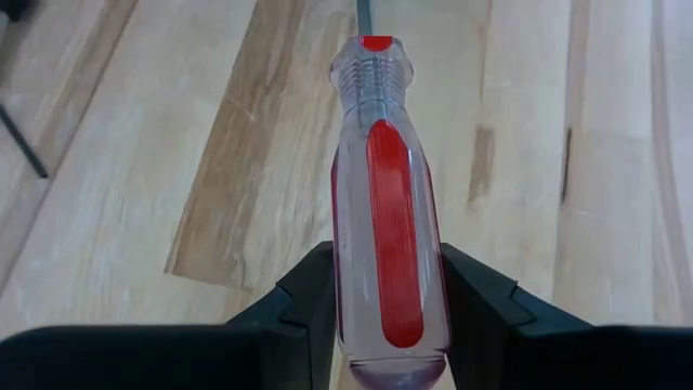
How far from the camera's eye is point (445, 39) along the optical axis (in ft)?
0.639

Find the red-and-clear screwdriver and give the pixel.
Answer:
(388,217)

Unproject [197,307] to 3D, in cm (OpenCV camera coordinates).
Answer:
(-6.9, 4.9, 15.8)

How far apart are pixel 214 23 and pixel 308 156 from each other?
10.0 cm

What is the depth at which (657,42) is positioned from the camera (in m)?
0.192

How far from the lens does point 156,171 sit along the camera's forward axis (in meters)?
0.176

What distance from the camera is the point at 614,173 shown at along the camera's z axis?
172 millimetres

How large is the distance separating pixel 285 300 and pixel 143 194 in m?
0.140

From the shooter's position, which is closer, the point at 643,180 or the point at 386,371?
the point at 386,371

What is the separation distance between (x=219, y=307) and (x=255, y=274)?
0.069 ft

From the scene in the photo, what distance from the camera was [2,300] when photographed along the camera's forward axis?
16.0 centimetres

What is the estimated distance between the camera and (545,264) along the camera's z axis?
161 millimetres

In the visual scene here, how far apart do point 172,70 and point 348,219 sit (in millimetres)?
162

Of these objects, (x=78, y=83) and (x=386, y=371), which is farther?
(x=78, y=83)

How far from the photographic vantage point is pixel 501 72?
189mm

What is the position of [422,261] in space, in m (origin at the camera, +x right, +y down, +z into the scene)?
(0.016, 0.014, 0.079)

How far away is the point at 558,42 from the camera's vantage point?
0.193 m

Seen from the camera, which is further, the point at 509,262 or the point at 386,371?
the point at 509,262
